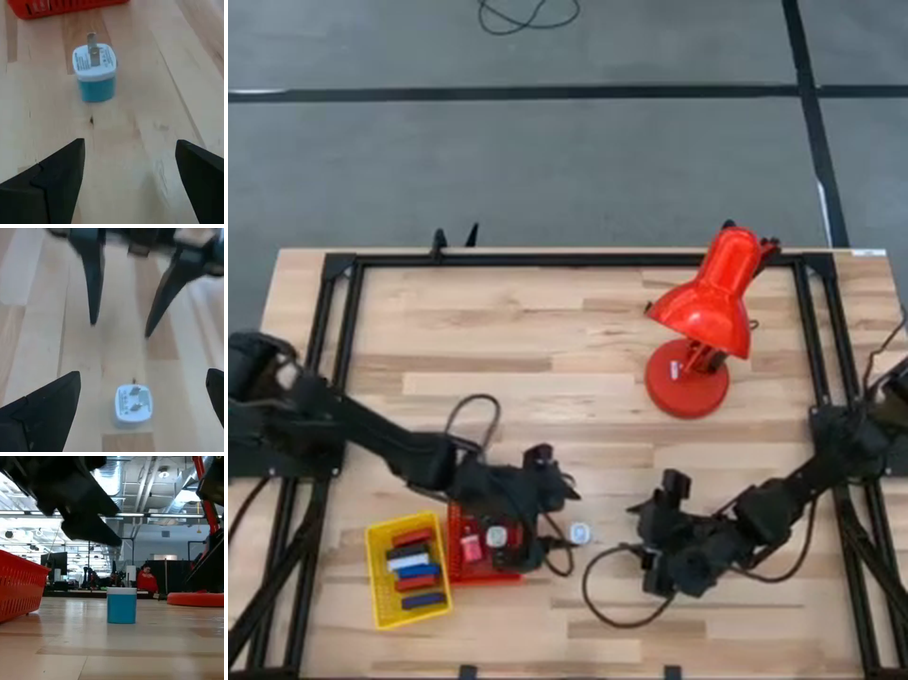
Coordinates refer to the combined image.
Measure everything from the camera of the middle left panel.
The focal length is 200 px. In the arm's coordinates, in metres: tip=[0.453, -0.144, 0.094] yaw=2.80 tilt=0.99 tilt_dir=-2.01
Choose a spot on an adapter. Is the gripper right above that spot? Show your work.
Adapter: pixel (132, 404)
Spot straight below the gripper: (129, 412)
Error right in the picture ≈ 0.003 m
Error up in the picture ≈ 0.005 m
Picture right, in the arm's axes = (cos(yaw), sin(yaw)) = (cos(2.80), sin(2.80)) = (-0.942, 0.335)
Picture up, in the arm's axes = (-sin(yaw), cos(yaw)) = (-0.335, -0.942)
Move = error right × picture right + error up × picture up = 0.003 × (-0.942, 0.335) + 0.005 × (-0.335, -0.942) = (-0.005, -0.004) m
New position = tip + move = (0.453, -0.144) + (-0.005, -0.004) = (0.448, -0.148) m
Distance to move = √((-0.005)² + (-0.004)²) = 0.006 m
Lined up (within 0.02 m)? 0.006 < 0.02, so yes
